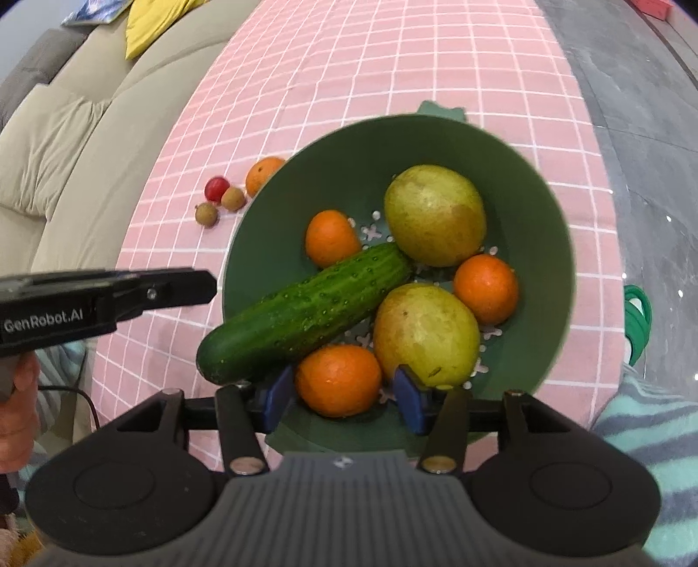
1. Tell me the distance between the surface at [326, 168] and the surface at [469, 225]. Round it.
The surface at [326, 168] and the surface at [469, 225] are 0.10 m apart.
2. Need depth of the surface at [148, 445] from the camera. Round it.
The surface at [148, 445] appears at a camera distance of 0.06 m.
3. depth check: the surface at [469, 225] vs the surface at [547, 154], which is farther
Ranking the surface at [469, 225] and the surface at [547, 154] by depth, the farther comes out as the surface at [547, 154].
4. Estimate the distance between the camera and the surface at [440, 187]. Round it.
The photo places the surface at [440, 187] at a depth of 0.18 m.
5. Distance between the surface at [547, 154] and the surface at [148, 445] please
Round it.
Measured point to point, the surface at [547, 154] and the surface at [148, 445] are 0.31 m apart.
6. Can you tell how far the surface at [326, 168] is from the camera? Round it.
The z-distance from the camera to the surface at [326, 168] is 0.21 m.
